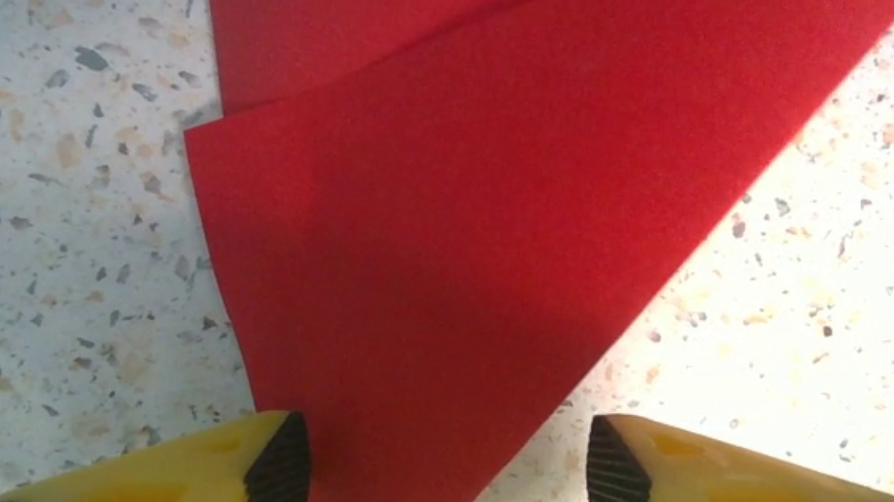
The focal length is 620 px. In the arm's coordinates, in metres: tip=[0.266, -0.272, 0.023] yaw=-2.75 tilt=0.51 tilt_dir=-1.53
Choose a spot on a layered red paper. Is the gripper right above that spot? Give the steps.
Layered red paper: at (550, 48)
Spot straight below the gripper: (436, 423)
Gap right in the image: about 0.019 m
Gap up in the image: about 0.062 m
Image right, in the arm's axes = (cos(yaw), sin(yaw)) = (cos(-2.75), sin(-2.75)) = (-0.924, -0.382)
Image up, in the arm's axes = (-sin(yaw), cos(yaw)) = (0.382, -0.924)
Move = gap right * image right + gap up * image up = 0.019 * (-0.924, -0.382) + 0.062 * (0.382, -0.924) = (0.006, -0.065) m
Goal = tip + move = (0.266, -0.272) + (0.006, -0.065) = (0.272, -0.337) m
Distance to move = sqrt(0.006^2 + (-0.065)^2) = 0.065 m
Lined up (within 0.02 m)? 0.065 >= 0.02, so no
